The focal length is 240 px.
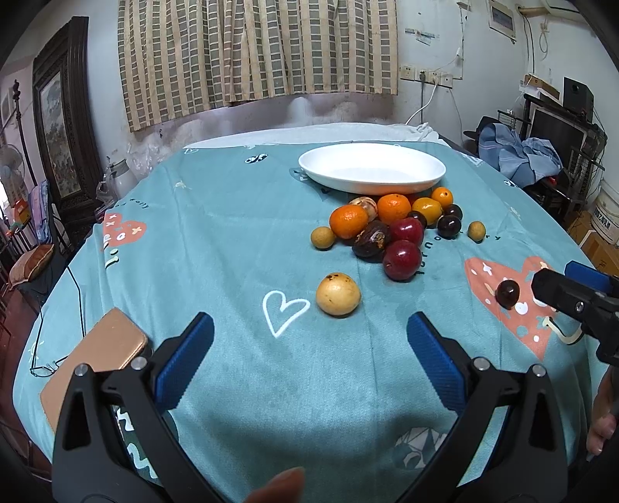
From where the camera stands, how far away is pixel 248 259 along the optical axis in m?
0.262

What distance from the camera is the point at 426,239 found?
10.47 inches

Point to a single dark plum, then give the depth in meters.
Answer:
(508, 293), 0.172 meters

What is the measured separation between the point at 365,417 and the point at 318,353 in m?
0.063

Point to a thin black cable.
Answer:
(81, 315)

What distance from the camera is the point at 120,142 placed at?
1045mm

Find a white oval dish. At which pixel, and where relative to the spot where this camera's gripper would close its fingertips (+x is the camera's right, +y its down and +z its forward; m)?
(371,168), offset (0.121, -0.183, 0.302)

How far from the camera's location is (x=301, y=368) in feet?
0.532

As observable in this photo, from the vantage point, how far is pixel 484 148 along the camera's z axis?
34.54 inches

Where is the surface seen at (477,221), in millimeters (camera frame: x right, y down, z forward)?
(222, -31, 255)

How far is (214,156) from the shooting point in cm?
56.3

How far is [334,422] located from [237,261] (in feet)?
0.636

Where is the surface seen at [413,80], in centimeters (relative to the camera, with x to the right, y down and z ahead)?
(56.6, -89.9, 97.1)

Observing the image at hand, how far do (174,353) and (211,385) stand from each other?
107mm

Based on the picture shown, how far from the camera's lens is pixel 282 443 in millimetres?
116

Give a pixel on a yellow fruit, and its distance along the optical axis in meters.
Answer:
(339, 294), 0.185 meters

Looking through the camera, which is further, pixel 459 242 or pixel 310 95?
pixel 310 95

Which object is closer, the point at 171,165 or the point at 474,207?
the point at 474,207

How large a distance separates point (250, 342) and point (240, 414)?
0.206 feet

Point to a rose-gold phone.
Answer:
(95, 360)

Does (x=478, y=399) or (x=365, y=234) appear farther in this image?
(x=365, y=234)

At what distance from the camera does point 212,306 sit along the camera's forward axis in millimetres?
209
